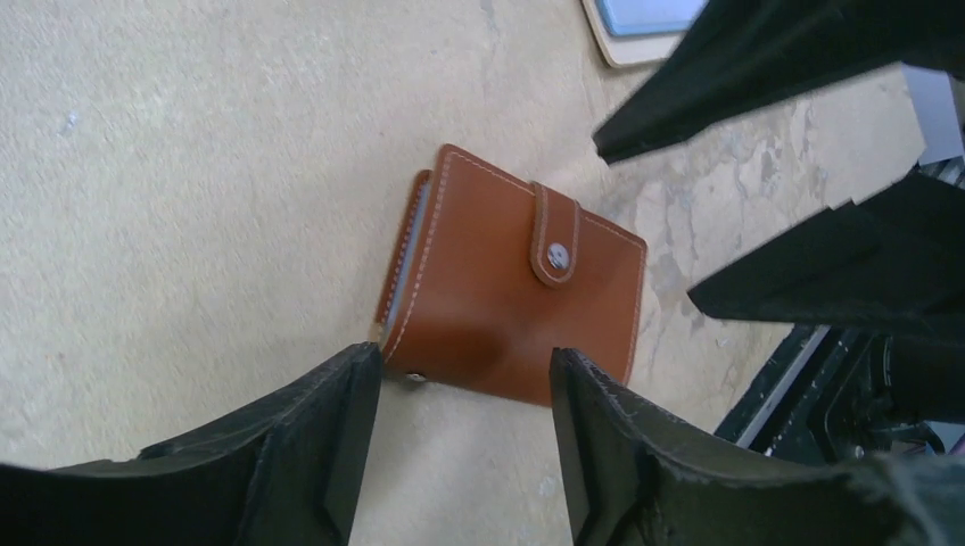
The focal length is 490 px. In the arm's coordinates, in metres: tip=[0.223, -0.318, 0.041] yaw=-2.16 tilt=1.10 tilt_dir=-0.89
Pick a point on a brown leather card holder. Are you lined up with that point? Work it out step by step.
Brown leather card holder: pixel (513, 279)
Going straight down, the gripper lands at: (445, 357)
Offset right in the picture ~ 0.024 m
Offset up in the picture ~ 0.027 m
Picture right, in the arm's axes = (cos(yaw), sin(yaw)) = (cos(-2.16), sin(-2.16)) = (-0.556, -0.831)
Picture up, in the arm's axes = (-sin(yaw), cos(yaw)) = (0.831, -0.556)
Move = offset right * picture right + offset up * picture up = 0.024 * (-0.556, -0.831) + 0.027 * (0.831, -0.556) = (0.009, -0.035) m
Target = tip + move = (0.223, -0.318) + (0.009, -0.035) = (0.232, -0.353) m
Distance to move = sqrt(0.009**2 + (-0.035)**2) = 0.036 m
Lined up (within 0.02 m)? 0.036 >= 0.02, so no
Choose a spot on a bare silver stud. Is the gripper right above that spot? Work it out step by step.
Bare silver stud: pixel (558, 255)
Going straight down, the gripper lands at: (445, 357)
Offset right in the picture ~ 0.040 m
Offset up in the picture ~ 0.037 m
Picture right, in the arm's axes = (cos(yaw), sin(yaw)) = (cos(-2.16), sin(-2.16)) = (-0.556, -0.831)
Picture up, in the arm's axes = (-sin(yaw), cos(yaw)) = (0.831, -0.556)
Move = offset right * picture right + offset up * picture up = 0.040 * (-0.556, -0.831) + 0.037 * (0.831, -0.556) = (0.009, -0.054) m
Target = tip + move = (0.223, -0.318) + (0.009, -0.054) = (0.232, -0.372) m
Distance to move = sqrt(0.009**2 + (-0.054)**2) = 0.055 m
Lined up (within 0.02 m)? 0.055 >= 0.02, so no
